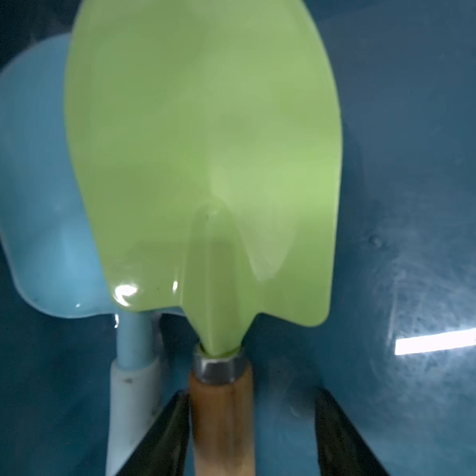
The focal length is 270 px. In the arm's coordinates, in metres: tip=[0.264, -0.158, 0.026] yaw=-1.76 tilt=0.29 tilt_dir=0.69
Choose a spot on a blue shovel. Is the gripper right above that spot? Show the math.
Blue shovel: pixel (28, 206)
Spot straight below the gripper: (257, 381)
Offset right in the image ≈ -0.064 m
Offset up in the image ≈ 0.060 m
Image right, in the arm's axes = (cos(yaw), sin(yaw)) = (cos(-1.76), sin(-1.76)) = (-0.188, -0.982)
Image up, in the arm's axes = (-sin(yaw), cos(yaw)) = (0.982, -0.188)
Move = offset right · image right + offset up · image up = -0.064 · (-0.188, -0.982) + 0.060 · (0.982, -0.188) = (0.071, 0.052) m
New position = tip + move = (0.264, -0.158) + (0.071, 0.052) = (0.335, -0.106) m
Distance to move = √(0.071² + 0.052²) = 0.088 m
Lined up (within 0.02 m)? 0.088 ≥ 0.02, so no
